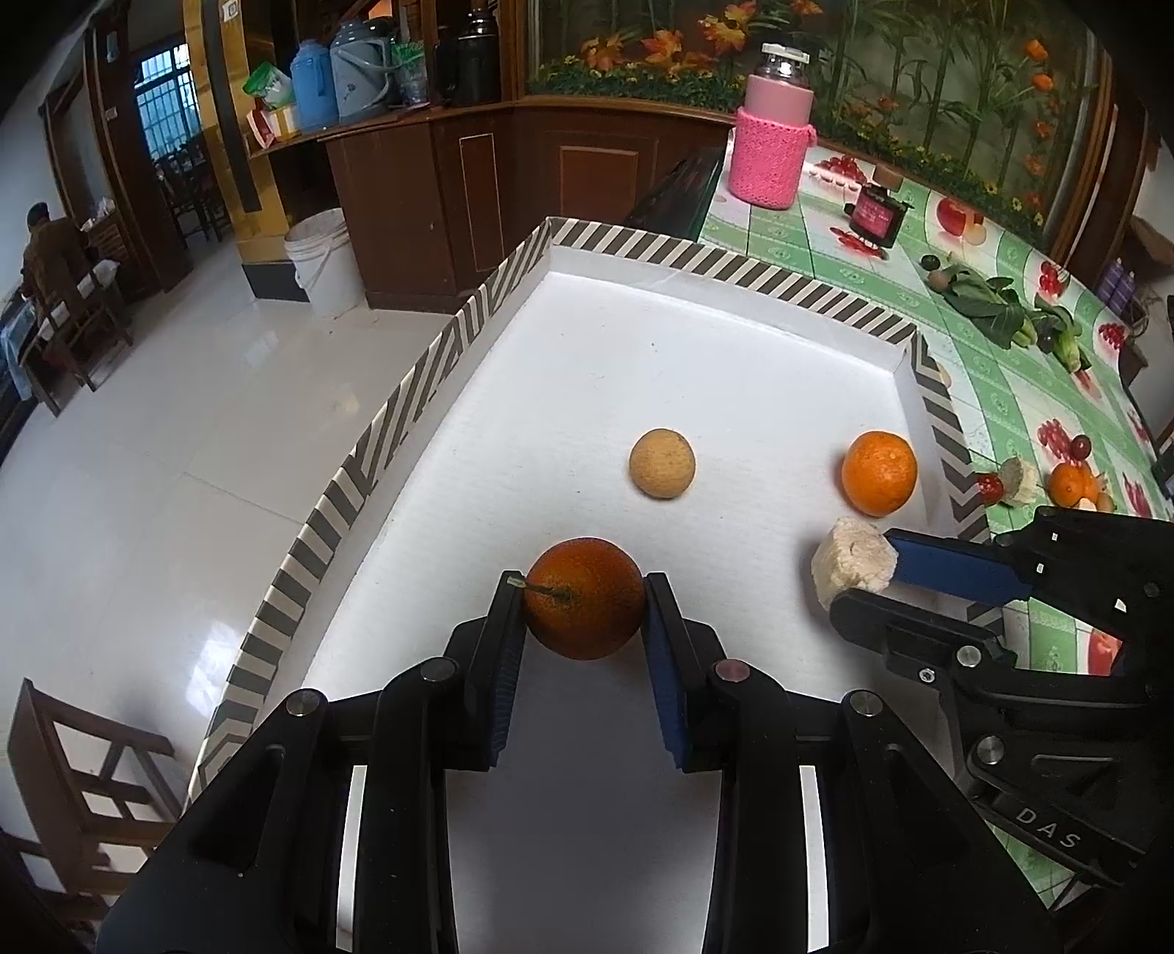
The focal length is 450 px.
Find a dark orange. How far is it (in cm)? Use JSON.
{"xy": [585, 607], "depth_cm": 10.1}
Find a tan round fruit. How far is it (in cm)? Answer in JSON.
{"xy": [662, 464], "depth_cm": 15.0}
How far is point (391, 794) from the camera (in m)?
0.05
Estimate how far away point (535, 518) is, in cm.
15.6
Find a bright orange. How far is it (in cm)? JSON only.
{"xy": [878, 472], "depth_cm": 14.6}
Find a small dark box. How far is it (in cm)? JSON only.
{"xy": [877, 217], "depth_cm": 34.5}
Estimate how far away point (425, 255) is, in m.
1.29
